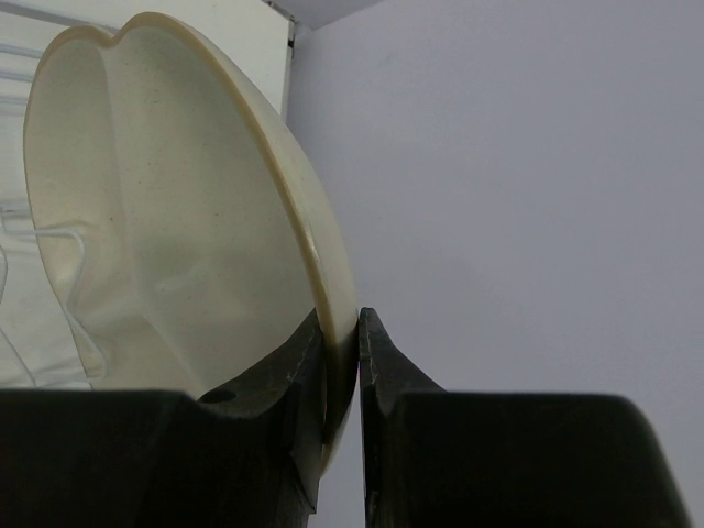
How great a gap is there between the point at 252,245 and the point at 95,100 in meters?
0.089

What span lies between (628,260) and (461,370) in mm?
147

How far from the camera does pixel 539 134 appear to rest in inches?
12.92

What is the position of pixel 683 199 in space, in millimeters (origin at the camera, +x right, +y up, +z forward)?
(207, 40, 273)

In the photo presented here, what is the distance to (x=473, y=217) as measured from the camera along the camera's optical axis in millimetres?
355

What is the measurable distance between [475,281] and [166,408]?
1.092ft

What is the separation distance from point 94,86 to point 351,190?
0.277m

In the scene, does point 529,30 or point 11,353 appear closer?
point 11,353

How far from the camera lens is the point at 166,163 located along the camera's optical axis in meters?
0.169

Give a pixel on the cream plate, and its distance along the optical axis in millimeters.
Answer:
(166, 220), 181 millimeters

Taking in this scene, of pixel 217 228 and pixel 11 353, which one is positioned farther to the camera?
pixel 11 353

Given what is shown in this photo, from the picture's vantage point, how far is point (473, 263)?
1.154ft

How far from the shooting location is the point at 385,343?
0.350ft

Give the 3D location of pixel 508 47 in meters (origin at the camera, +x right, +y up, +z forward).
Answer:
(0.120, 0.173, 0.347)

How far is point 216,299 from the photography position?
18.5 cm

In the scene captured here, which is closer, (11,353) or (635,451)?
(635,451)

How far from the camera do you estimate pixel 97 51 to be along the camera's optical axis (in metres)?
0.160

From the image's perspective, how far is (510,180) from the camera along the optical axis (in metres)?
0.339
